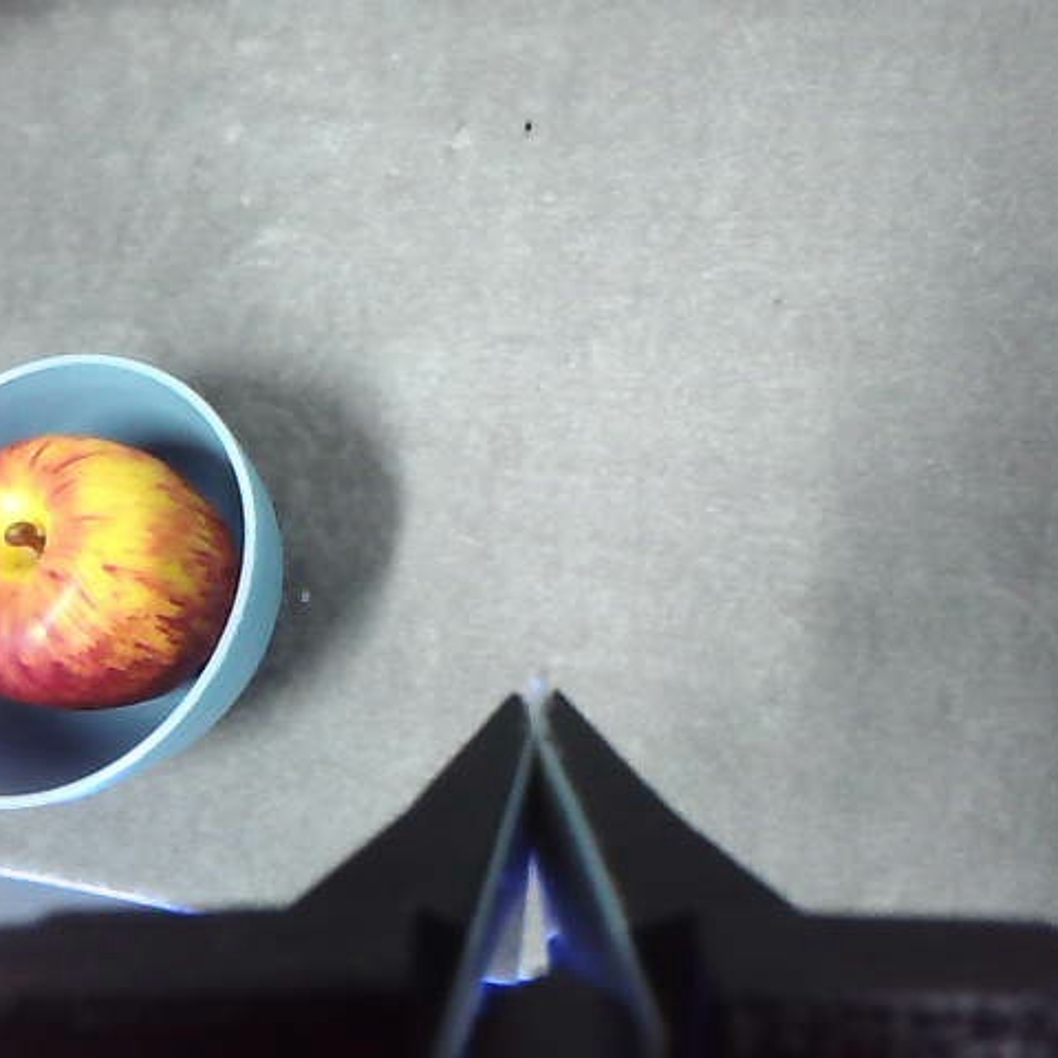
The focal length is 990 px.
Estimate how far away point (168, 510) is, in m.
0.261
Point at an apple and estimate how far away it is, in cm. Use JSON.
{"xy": [78, 571], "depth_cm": 24.7}
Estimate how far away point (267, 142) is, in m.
0.351
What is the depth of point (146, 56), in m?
0.373
